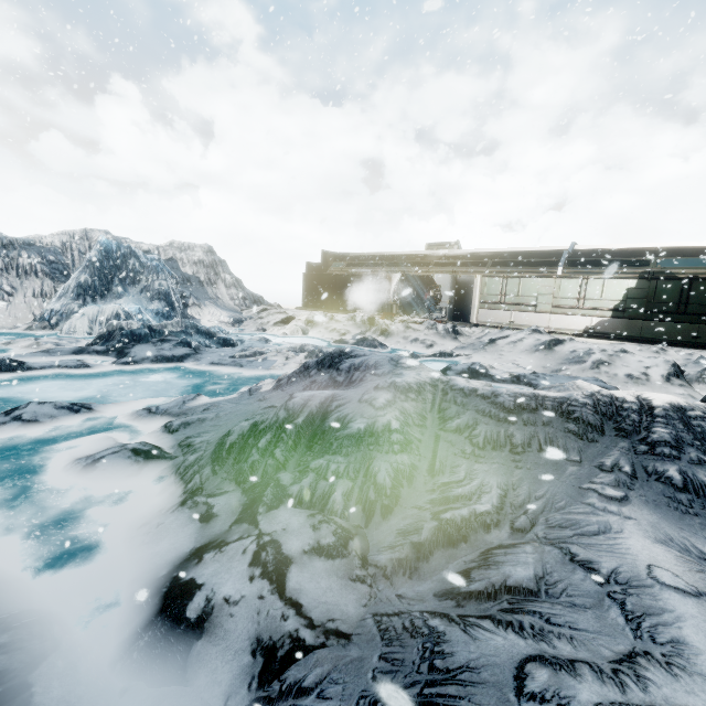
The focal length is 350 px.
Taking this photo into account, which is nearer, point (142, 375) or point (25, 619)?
point (25, 619)

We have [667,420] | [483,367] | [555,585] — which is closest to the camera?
[555,585]

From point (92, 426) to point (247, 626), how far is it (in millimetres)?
5914

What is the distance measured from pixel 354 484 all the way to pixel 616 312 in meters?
17.4

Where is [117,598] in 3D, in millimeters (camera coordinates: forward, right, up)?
(3180, -2121, -2211)

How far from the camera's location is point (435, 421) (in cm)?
470

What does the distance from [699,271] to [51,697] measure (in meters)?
21.1

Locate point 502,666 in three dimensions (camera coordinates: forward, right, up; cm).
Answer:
(195, 83, -173)

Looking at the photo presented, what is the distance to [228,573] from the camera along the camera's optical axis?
305 centimetres

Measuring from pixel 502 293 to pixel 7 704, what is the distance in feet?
66.8

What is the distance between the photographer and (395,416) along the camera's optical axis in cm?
453

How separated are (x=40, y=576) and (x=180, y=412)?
3784mm

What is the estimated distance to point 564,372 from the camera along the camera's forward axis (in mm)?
12258

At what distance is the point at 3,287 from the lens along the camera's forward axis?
18969mm

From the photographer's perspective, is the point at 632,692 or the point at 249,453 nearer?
the point at 632,692

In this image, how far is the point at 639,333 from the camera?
51.1ft

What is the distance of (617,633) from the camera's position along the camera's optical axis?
2.11 meters

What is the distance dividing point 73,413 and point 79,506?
124 inches

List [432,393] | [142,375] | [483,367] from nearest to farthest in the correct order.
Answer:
[432,393]
[142,375]
[483,367]

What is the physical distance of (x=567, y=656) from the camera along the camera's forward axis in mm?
1949

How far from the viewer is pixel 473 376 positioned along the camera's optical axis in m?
11.3

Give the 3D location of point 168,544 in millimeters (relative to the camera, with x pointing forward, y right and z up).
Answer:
(3648, -1910, -1978)

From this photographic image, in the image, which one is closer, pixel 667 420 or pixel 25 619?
pixel 25 619
